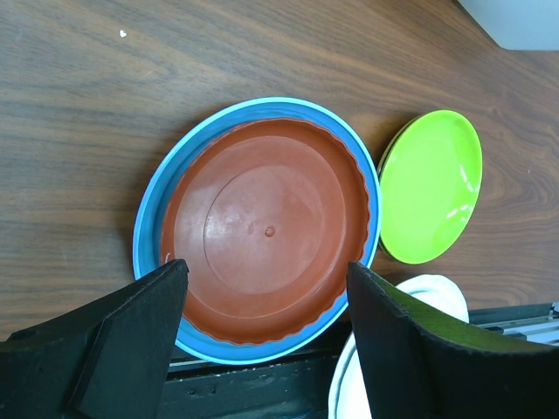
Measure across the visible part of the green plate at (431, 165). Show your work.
Real size ≈ 15.0 cm
Edge pixels: (431, 113), (431, 259)
Size in the image = 259 - 113 = 146 px
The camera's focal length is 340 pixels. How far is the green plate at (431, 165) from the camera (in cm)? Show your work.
Depth = focal length * real size / size in the image = 340 * 15.0 / 146 = 34.9 cm
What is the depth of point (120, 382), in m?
0.087
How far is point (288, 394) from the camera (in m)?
0.324
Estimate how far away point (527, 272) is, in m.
0.537
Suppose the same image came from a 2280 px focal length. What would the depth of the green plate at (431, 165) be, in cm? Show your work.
Depth = focal length * real size / size in the image = 2280 * 15.0 / 146 = 234.2 cm
